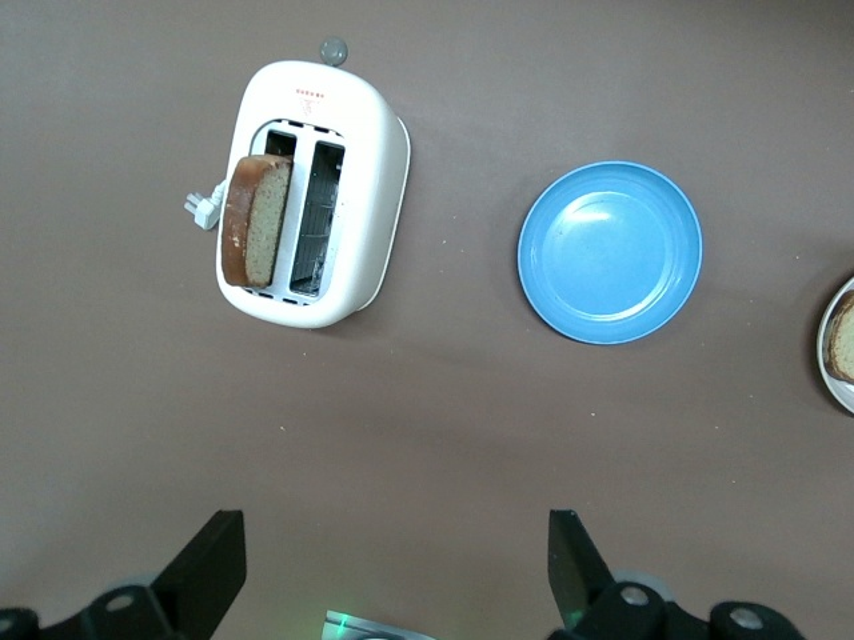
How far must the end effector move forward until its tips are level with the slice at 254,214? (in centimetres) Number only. 22.6
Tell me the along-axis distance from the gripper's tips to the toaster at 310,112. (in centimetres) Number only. 27.1
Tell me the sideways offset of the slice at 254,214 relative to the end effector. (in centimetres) 12.0 left
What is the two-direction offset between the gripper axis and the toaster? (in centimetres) 8.8 left, 21.2 up
